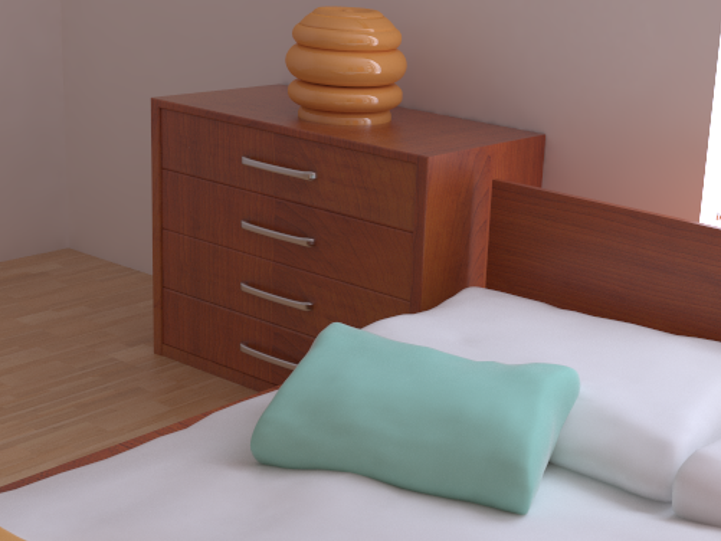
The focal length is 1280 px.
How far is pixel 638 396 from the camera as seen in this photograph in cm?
195

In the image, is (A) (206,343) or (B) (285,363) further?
(A) (206,343)

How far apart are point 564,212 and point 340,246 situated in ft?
1.61

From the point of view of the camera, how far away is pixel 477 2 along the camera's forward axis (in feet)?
9.26

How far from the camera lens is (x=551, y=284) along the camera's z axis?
8.29 ft

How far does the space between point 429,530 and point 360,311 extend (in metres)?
1.07

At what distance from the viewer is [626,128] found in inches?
103

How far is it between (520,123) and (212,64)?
0.99m

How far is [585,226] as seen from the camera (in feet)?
8.03

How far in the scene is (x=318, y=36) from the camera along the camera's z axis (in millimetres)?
2706

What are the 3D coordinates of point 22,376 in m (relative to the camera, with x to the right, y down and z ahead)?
(-0.76, 0.24, 2.99)

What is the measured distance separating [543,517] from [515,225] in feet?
3.10

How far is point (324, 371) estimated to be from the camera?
1879mm

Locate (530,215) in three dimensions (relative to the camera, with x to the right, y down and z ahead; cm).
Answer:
(34, -11, 253)

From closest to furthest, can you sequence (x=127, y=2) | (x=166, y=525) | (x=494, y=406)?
(x=166, y=525) → (x=494, y=406) → (x=127, y=2)

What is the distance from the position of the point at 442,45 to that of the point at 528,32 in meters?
0.24

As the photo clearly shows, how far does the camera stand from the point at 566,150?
2.74 metres

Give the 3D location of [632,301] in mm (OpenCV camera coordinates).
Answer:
(521, 59, 2407)

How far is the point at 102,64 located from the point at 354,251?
140 centimetres

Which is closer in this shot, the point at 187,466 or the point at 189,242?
the point at 187,466

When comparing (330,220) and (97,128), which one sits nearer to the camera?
(330,220)

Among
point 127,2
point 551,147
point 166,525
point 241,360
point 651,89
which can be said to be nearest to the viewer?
point 166,525

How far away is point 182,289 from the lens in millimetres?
3050
